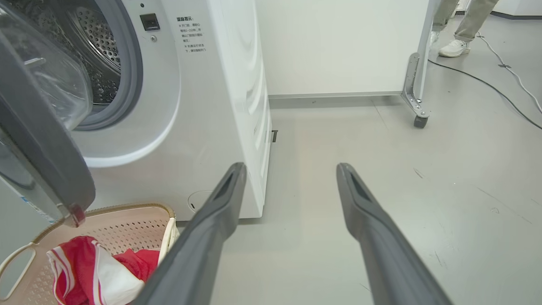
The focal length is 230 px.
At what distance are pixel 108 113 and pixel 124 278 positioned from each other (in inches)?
10.67

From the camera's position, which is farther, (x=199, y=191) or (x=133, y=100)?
(x=199, y=191)

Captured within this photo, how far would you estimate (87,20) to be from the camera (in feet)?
2.04

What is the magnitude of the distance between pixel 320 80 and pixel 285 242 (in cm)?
64.0

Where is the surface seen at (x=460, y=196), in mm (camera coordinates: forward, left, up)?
(576, -490, -115)

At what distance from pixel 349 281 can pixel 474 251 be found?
0.28 m

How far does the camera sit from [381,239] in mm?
67

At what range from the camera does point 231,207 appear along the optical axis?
0.282ft

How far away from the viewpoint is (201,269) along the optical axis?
0.06 meters

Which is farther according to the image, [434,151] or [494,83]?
[494,83]

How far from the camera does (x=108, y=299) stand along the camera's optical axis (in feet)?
1.19

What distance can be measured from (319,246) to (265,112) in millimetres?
402

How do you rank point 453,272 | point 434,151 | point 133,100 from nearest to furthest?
1. point 133,100
2. point 453,272
3. point 434,151

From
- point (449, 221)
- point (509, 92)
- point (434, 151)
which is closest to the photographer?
point (449, 221)

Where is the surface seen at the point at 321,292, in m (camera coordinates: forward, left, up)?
(0.441, -0.096, -0.267)

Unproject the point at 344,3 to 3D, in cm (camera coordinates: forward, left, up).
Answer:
(72.3, -23.6, 48.2)

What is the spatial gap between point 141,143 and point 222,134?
0.532ft

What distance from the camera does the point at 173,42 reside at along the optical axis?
32.0 centimetres

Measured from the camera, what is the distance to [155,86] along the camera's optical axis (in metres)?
0.37

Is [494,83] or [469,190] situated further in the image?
[494,83]

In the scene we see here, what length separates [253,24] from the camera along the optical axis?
568mm

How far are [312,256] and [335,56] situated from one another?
686mm

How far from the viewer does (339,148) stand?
0.78m
